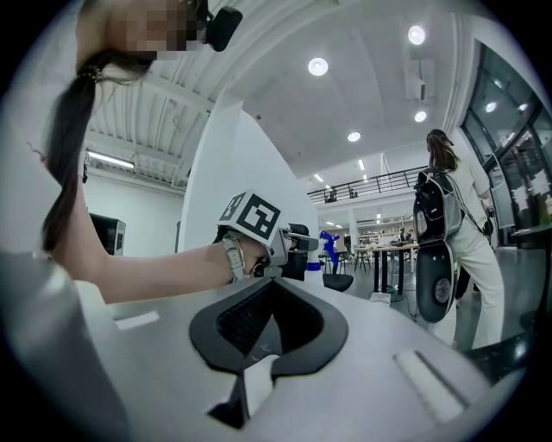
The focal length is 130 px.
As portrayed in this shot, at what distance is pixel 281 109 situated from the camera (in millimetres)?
4028

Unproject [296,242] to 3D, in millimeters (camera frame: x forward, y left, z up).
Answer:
(232, -36, -43)

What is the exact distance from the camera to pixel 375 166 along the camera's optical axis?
604.7 cm

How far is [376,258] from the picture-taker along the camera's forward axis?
1.771 m

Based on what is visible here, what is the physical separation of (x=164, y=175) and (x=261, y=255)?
4243 millimetres

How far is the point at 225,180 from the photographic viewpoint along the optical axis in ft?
2.967

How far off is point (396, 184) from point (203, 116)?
6.821 meters

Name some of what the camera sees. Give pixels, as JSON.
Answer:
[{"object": "blue nozzle", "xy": [329, 242]}]

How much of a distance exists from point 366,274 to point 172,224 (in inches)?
224.14

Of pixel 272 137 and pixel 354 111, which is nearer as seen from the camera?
pixel 354 111

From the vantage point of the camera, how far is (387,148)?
175.84 inches

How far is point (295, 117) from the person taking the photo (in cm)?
438.5

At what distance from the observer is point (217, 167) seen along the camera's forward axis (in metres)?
0.860

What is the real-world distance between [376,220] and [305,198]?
4.690 meters

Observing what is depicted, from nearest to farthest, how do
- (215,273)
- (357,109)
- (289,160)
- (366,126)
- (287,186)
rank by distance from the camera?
(215,273)
(287,186)
(357,109)
(366,126)
(289,160)

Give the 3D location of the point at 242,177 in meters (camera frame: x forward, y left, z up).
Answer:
(1.980, 0.534, 0.654)

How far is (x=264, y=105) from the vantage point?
152.93 inches

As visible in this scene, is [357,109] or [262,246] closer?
[262,246]
